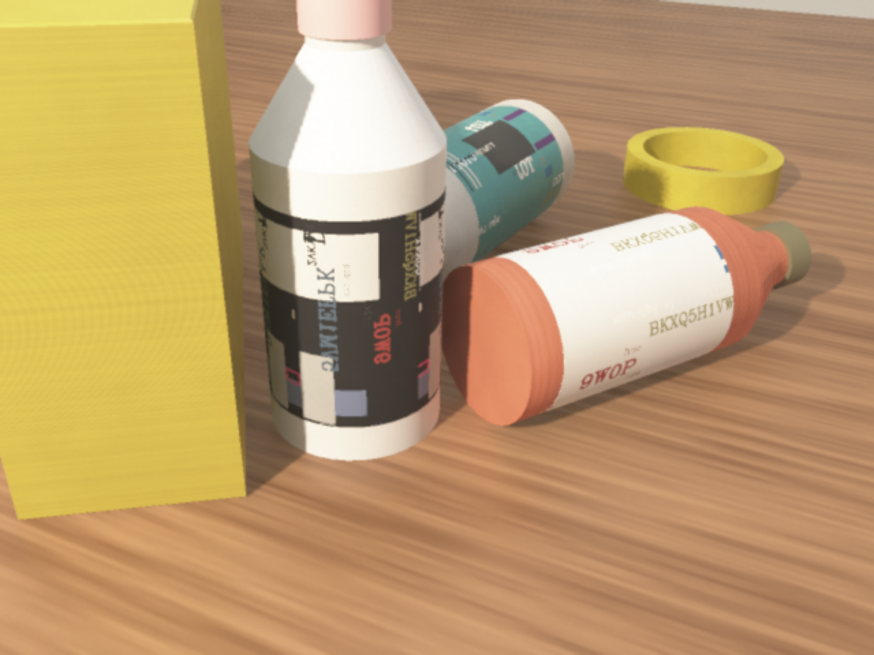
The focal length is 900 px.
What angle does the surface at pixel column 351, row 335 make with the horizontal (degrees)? 90
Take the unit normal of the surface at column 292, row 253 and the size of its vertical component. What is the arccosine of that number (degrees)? 90
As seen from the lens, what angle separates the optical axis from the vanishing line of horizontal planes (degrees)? 30
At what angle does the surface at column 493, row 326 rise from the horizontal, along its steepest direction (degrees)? 90
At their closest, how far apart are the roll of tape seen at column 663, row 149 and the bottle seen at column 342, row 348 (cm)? 24.4
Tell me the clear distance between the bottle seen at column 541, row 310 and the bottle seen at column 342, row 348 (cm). 0.7
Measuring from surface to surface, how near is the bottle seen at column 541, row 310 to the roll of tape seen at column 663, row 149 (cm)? 10.9
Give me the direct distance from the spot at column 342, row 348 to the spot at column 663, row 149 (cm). 37.4
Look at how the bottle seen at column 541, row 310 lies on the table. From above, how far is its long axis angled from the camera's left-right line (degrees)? 32
